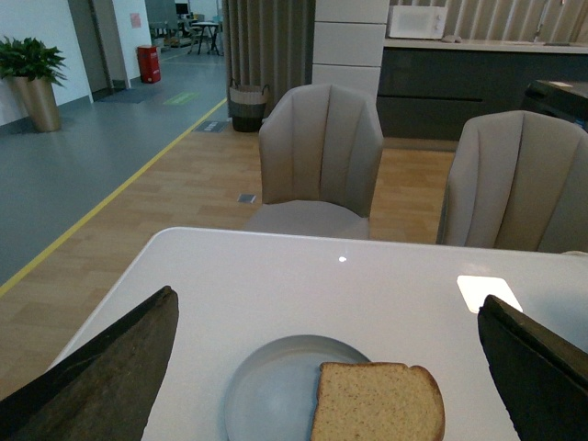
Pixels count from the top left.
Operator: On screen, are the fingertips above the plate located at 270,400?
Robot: Yes.
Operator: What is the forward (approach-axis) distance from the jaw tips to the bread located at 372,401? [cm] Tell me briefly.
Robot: Roughly 19.5 centimeters ahead of the tips.
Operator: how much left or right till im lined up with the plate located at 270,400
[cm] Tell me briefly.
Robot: About 3.8 centimeters left.
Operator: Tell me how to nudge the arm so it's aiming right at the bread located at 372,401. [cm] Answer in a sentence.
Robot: Slide 8.6 centimeters right and 33.3 centimeters down.
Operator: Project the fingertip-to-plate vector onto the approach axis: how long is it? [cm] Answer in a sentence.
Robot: The plate is 20.9 centimeters ahead.
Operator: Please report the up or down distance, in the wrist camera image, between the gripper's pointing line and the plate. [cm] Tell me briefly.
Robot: 34.8 centimeters down in the wrist view.
